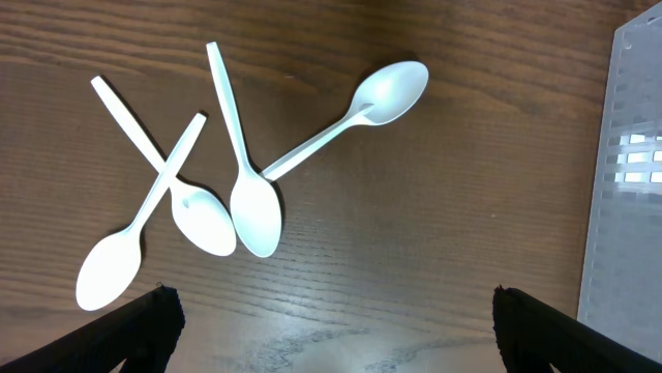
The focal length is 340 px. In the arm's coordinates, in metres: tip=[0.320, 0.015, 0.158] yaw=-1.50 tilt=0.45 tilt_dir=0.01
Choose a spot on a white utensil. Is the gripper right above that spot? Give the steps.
White utensil: pixel (111, 264)
Where the gripper would land: (326, 229)
Offset right in the picture ≈ -0.165 m
Offset up in the picture ≈ -0.026 m
Picture right, in the arm's axes = (cos(yaw), sin(yaw)) = (cos(-1.50), sin(-1.50)) = (0.071, -0.997)
Picture up, in the arm's axes = (-sin(yaw), cos(yaw)) = (0.997, 0.071)
Move = offset right × picture right + offset up × picture up = -0.165 × (0.071, -0.997) + (-0.026) × (0.997, 0.071) = (-0.038, 0.163) m
Target = tip + move = (0.320, 0.015) + (-0.038, 0.163) = (0.282, 0.178) m
Distance to move = √((-0.038)² + 0.163²) = 0.167 m
Lined up (within 0.02 m)? 0.167 ≥ 0.02, so no
